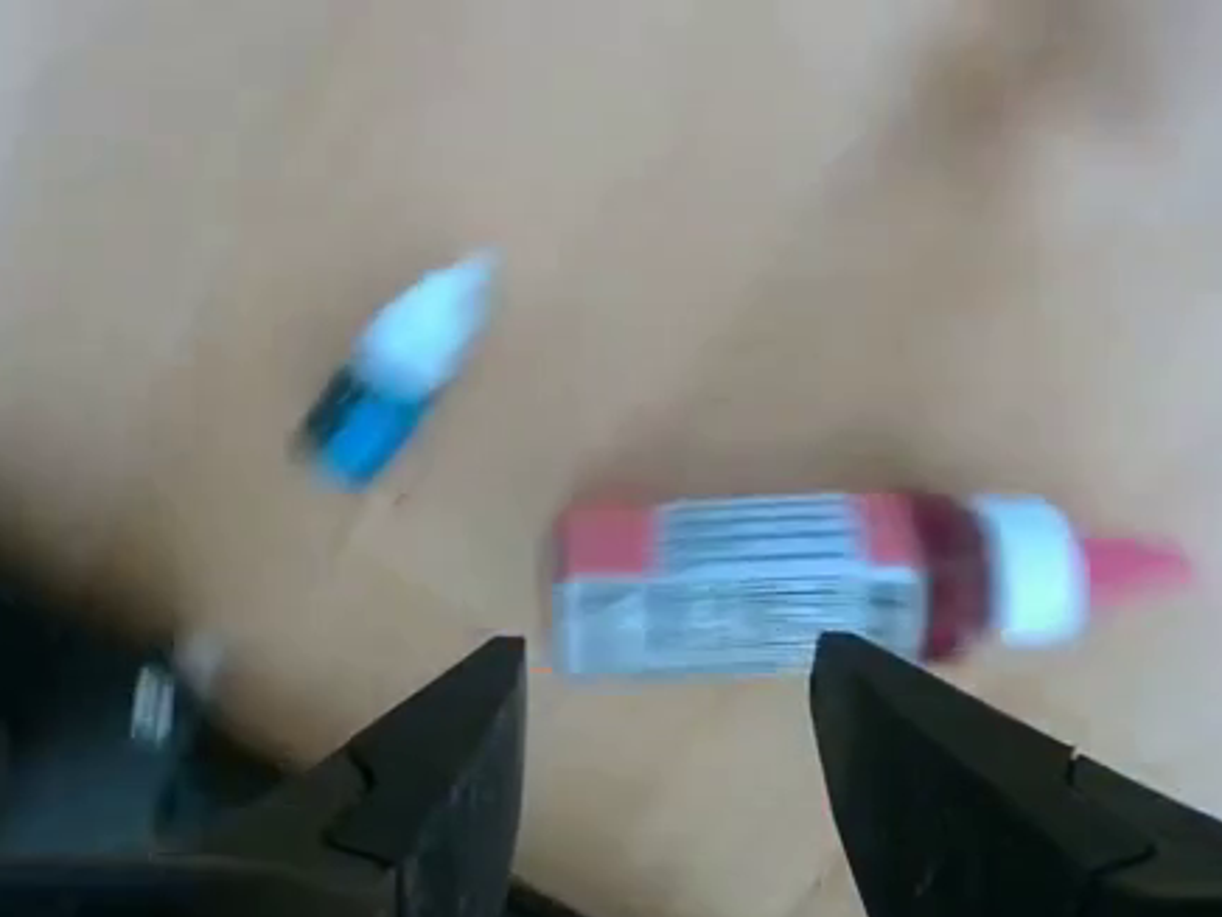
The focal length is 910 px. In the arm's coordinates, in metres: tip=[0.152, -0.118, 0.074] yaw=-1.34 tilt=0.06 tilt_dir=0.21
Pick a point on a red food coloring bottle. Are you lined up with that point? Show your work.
Red food coloring bottle: pixel (746, 584)
Where the gripper would land: (610, 487)
Gap right in the picture ~ 0.025 m
Gap up in the picture ~ -0.012 m
Picture right, in the arm's axes = (cos(yaw), sin(yaw)) = (cos(-1.34), sin(-1.34)) = (0.229, -0.973)
Picture up, in the arm's axes = (-sin(yaw), cos(yaw)) = (0.973, 0.229)
Move = gap right * picture right + gap up * picture up = 0.025 * (0.229, -0.973) + (-0.012) * (0.973, 0.229) = (-0.006, -0.027) m
Goal = tip + move = (0.152, -0.118) + (-0.006, -0.027) = (0.146, -0.145) m
Distance to move = sqrt((-0.006)**2 + (-0.027)**2) = 0.028 m
Lined up (within 0.02 m)? 0.028 >= 0.02, so no
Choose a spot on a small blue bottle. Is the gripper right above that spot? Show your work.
Small blue bottle: pixel (390, 377)
Where the gripper would land: (610, 487)
Gap right in the picture ~ -0.044 m
Gap up in the picture ~ 0.025 m
Picture right, in the arm's axes = (cos(yaw), sin(yaw)) = (cos(-1.34), sin(-1.34)) = (0.229, -0.973)
Picture up, in the arm's axes = (-sin(yaw), cos(yaw)) = (0.973, 0.229)
Move = gap right * picture right + gap up * picture up = -0.044 * (0.229, -0.973) + 0.025 * (0.973, 0.229) = (0.014, 0.049) m
Goal = tip + move = (0.152, -0.118) + (0.014, 0.049) = (0.166, -0.069) m
Distance to move = sqrt(0.014**2 + 0.049**2) = 0.051 m
Lined up (within 0.02 m)? 0.051 >= 0.02, so no
